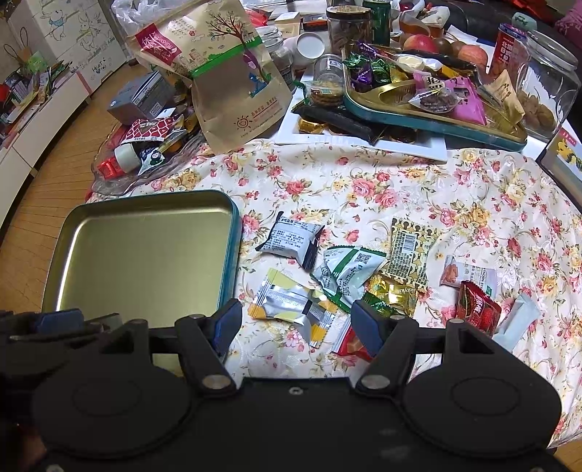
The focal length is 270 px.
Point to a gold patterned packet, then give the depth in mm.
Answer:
(409, 254), 235 mm

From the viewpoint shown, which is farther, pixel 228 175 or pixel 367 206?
pixel 228 175

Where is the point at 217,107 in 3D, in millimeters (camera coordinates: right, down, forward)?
(-102, -170, 305)

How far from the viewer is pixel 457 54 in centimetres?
37.5

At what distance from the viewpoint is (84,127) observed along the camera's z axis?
1134 mm

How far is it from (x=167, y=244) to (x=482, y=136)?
420 millimetres

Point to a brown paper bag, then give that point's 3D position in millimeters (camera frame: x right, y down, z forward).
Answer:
[225, 73], at (-91, -212, 286)

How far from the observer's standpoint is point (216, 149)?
0.337 metres

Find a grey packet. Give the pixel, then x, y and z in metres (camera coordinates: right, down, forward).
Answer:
(291, 241), at (-0.006, 0.001, 0.252)

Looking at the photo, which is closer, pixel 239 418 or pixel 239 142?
pixel 239 418

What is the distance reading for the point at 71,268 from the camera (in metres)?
0.295

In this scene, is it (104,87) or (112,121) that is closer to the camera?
(112,121)

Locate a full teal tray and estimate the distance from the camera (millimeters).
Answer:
[436,120], 277 millimeters

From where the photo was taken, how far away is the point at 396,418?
1.75 inches

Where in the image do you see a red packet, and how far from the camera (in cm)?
(476, 309), 18.1 cm

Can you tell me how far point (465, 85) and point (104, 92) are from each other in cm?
211.4

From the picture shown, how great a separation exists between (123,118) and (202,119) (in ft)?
0.685

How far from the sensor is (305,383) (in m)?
0.058

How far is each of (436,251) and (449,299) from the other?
5.2 cm

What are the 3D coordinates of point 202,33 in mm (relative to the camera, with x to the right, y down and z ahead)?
(-122, -264, 253)

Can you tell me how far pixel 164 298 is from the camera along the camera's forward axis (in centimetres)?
26.1

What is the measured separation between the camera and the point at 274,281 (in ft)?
0.808
